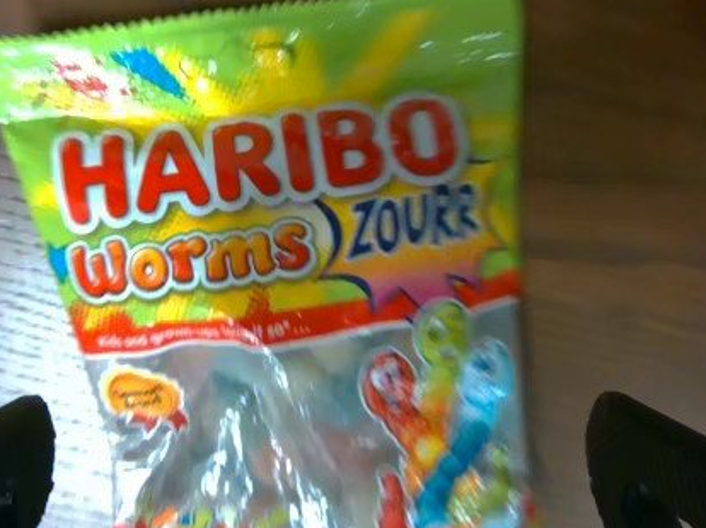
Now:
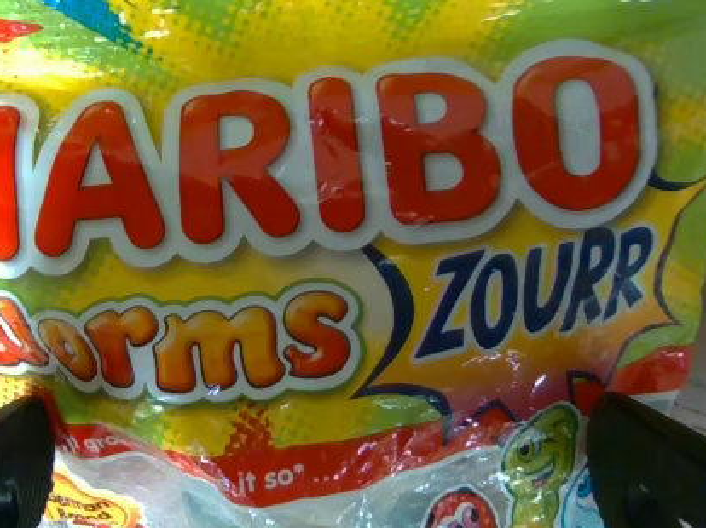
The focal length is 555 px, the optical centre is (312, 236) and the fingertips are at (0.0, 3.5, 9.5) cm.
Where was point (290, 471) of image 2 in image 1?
[281, 324]
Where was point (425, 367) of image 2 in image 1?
[353, 263]
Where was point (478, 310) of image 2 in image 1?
[379, 231]
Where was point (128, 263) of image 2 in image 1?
[190, 213]
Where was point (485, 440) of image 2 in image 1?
[399, 316]
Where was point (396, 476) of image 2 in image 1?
[345, 330]
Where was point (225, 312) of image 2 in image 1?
[243, 235]
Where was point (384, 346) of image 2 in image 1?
[329, 252]
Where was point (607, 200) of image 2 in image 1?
[443, 170]
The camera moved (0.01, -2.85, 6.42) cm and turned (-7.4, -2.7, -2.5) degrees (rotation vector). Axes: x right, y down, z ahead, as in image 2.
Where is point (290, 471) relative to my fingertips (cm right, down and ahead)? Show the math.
Same point in image 1: (281, 324)
Lens distortion: small
Without the rotation = (281, 324) rotated by (7.4, 2.7, 2.5) degrees = (305, 251)
Parallax in y = 251 - 471 = -220 px
Pixels from centre = 251 - 236 = 15 px
Depth = (focal length * move down - pixels from centre * move ahead) / parallax = (555 * (-2.85) - 15 * 6.42) / (-220) = (-1581.75 - 96.3) / (-220) = -1678.05 / (-220) = 7.6 cm
Right of the camera = (x - centre x) * depth / focal length = (290 - 312) * 7.6 / 555 = -0.3 cm
Down from the camera = (y - centre y) * depth / focal length = (471 - 236) * 7.6 / 555 = 3.2 cm
Offset = (right, down, depth) - fingertips = (-0.3, 3.2, 7.6) - (0.0, 3.5, 9.5) = (-0.3, -0.3, -1.9) cm
Between the fingers? yes
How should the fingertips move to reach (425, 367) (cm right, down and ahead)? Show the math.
Same point in image 1: (353, 263)
Lens distortion: small
Without the rotation = (353, 263) rotated by (7.4, 2.7, 2.5) degrees = (380, 194)
Parallax in y = 194 - 367 = -173 px
Pixels from centre = 194 - 236 = -42 px
Depth = (focal length * move down - pixels from centre * move ahead) / parallax = (555 * (-2.85) - (-42) * 6.42) / (-173) = (-1581.75 - (-269.64)) / (-173) = -1312.11 / (-173) = 7.6 cm
Right of the camera = (x - centre x) * depth / focal length = (425 - 312) * 7.6 / 555 = 1.5 cm
Down from the camera = (y - centre y) * depth / focal length = (367 - 236) * 7.6 / 555 = 1.8 cm
Offset = (right, down, depth) - fingertips = (1.5, 1.8, 7.6) - (0.0, 3.5, 9.5) = (1.5, -1.7, -1.9) cm
Between the fingers? no
